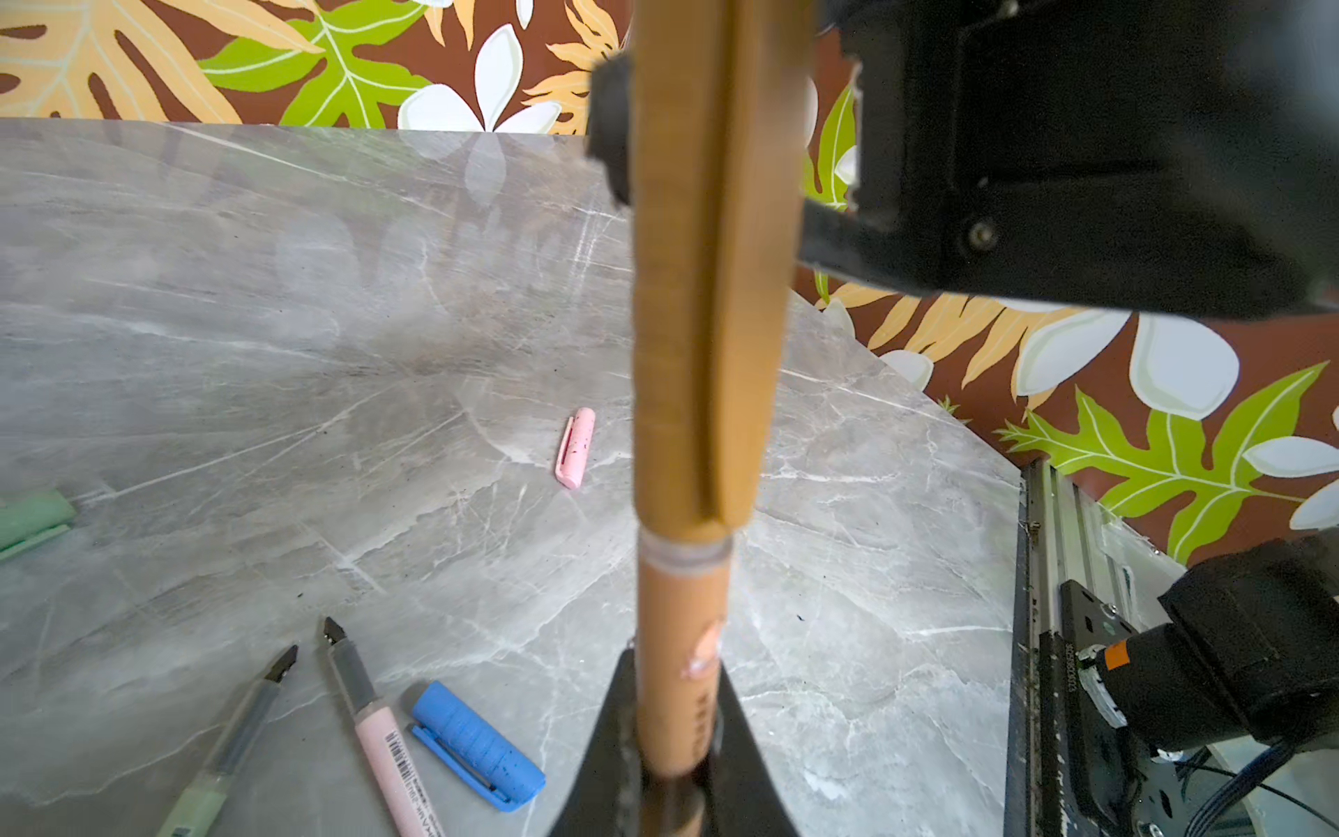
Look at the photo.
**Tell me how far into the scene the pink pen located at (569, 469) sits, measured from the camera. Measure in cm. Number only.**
28.5

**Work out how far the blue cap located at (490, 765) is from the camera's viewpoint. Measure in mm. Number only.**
181

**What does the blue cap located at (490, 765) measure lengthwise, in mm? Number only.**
56

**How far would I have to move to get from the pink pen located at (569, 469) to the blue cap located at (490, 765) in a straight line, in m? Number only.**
0.141

